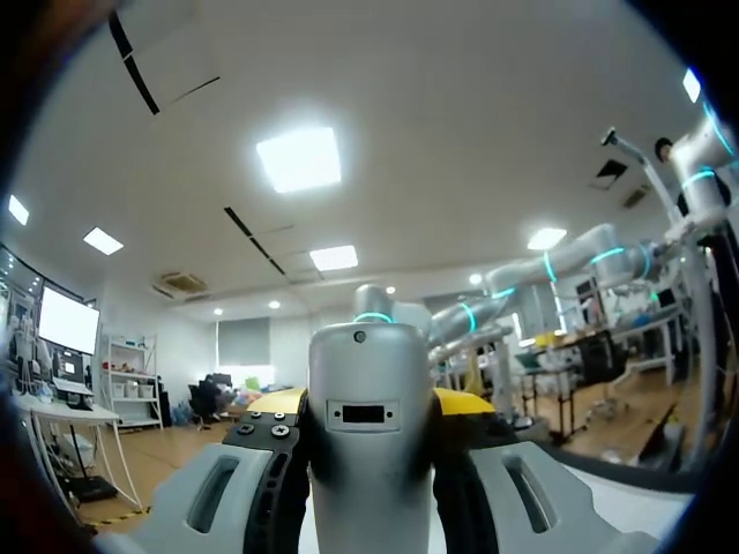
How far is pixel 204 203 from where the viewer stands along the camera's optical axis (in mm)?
1875

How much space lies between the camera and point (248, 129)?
1335 millimetres

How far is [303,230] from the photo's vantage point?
8.856 feet

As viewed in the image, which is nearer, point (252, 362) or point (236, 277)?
point (236, 277)

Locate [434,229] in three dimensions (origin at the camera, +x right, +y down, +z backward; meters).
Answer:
(0.776, -0.739, -3.076)

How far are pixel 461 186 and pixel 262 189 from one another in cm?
197.1

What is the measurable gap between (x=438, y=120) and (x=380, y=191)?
36.82 inches

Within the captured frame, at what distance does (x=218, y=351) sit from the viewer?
459.0 centimetres

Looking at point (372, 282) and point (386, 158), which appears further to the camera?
point (372, 282)

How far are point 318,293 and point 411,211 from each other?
244.5 centimetres

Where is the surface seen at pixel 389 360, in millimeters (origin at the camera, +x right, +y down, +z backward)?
(5, 26, -82)

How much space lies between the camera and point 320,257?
3.33m

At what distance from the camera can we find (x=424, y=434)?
0.254 feet

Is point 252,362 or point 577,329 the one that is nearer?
point 577,329

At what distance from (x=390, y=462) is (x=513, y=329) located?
2246mm

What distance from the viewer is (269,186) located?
1.94 m

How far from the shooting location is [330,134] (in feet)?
4.91
